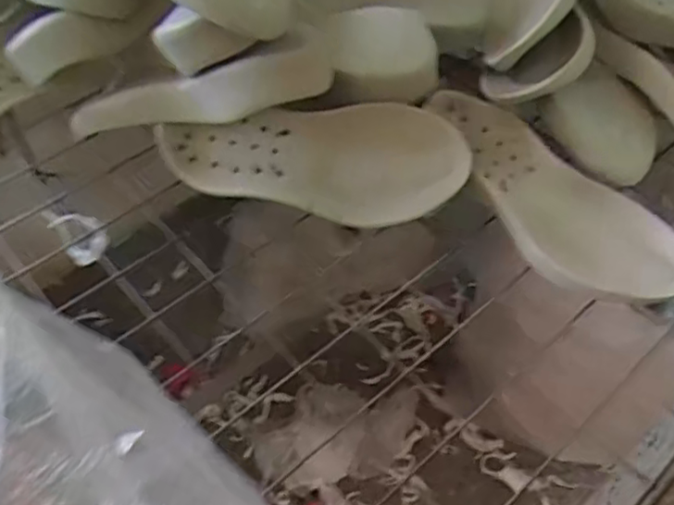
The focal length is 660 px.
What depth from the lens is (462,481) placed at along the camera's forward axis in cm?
127.1

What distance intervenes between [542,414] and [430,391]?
0.786 feet

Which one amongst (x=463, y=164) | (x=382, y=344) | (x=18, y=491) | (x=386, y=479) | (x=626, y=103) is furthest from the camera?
(x=382, y=344)

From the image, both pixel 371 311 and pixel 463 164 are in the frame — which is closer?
pixel 463 164

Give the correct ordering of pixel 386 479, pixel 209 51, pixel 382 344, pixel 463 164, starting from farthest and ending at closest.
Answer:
pixel 382 344, pixel 386 479, pixel 463 164, pixel 209 51

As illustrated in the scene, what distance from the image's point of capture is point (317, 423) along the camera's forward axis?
4.235 feet

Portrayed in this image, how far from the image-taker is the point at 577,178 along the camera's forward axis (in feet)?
2.166

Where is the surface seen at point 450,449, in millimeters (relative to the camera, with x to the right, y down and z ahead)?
(227, 396, 1330)

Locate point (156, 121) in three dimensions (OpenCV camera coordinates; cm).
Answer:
(-18.7, -13.6, 68.8)

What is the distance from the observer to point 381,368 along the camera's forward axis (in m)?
1.441

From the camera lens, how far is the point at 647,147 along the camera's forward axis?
0.817 metres

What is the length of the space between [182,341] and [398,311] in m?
0.474

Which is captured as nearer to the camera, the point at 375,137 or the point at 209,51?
the point at 209,51

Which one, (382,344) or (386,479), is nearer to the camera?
(386,479)

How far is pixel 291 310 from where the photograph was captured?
141.2 centimetres

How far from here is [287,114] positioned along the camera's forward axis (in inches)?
26.28

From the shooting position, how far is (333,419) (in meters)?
1.310

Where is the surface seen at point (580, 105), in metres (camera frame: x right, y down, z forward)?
(0.269, -0.162, 0.732)

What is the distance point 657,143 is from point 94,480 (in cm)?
73.5

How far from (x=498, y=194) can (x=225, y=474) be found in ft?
1.204

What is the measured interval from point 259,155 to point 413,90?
0.183 m

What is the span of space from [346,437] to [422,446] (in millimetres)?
158

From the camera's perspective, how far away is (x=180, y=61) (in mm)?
623
